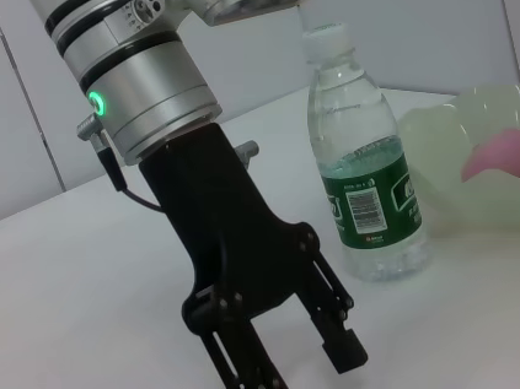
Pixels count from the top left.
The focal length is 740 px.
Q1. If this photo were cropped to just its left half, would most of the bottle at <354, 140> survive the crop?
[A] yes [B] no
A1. B

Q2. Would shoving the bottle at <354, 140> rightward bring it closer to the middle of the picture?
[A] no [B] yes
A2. A

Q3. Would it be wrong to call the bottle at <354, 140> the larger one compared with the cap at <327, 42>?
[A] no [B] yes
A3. A

